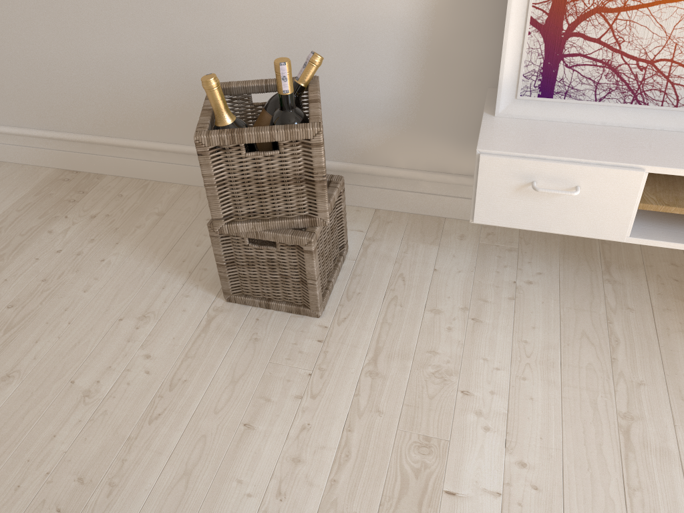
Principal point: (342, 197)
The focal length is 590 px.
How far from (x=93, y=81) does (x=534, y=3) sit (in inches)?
54.9

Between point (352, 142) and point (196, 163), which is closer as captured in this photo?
point (352, 142)

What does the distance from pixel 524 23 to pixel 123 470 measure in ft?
4.25

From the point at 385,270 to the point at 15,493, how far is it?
3.27 ft

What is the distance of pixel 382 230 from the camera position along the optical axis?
1.81m

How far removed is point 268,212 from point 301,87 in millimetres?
313

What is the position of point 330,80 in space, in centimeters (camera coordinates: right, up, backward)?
(-3, 34, -170)

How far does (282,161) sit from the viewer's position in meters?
1.31

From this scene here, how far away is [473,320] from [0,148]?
1.86m

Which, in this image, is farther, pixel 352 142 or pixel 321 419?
pixel 352 142

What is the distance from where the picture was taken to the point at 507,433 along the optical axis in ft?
4.07

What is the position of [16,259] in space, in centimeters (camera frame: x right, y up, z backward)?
(-99, -19, -179)

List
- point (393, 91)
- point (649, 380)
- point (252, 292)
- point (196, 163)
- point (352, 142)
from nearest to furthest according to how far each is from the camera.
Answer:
point (649, 380) → point (252, 292) → point (393, 91) → point (352, 142) → point (196, 163)

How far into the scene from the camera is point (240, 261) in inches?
59.3

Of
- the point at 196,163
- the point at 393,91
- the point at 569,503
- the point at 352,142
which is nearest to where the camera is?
the point at 569,503

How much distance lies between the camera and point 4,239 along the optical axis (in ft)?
6.15

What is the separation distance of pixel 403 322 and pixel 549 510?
534 mm

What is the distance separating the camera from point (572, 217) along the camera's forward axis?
135 cm

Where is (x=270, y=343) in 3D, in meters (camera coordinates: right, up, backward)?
(-0.18, -0.37, -1.47)

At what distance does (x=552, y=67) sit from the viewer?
1360mm

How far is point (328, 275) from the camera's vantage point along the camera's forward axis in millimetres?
1592

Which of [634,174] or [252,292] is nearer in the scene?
[634,174]

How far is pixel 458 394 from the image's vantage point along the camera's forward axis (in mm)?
1323
